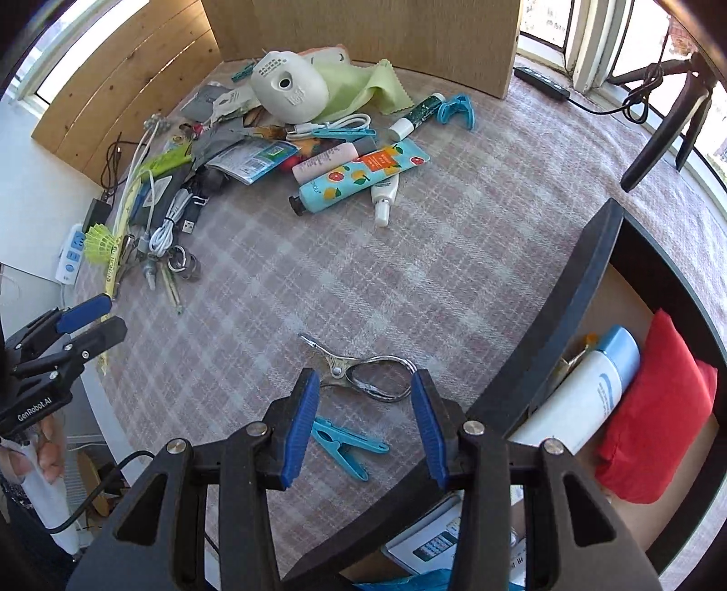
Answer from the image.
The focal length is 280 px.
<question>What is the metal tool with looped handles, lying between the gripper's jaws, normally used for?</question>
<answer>Cutting things</answer>
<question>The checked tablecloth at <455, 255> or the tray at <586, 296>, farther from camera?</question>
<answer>checked tablecloth</answer>
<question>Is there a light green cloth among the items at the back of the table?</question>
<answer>Yes, there is</answer>
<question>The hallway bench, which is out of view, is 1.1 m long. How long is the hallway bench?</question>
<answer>1.1 m</answer>
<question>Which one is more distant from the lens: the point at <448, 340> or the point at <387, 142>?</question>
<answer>point at <387, 142></answer>
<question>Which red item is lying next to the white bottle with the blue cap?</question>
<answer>A red fabric pouch</answer>
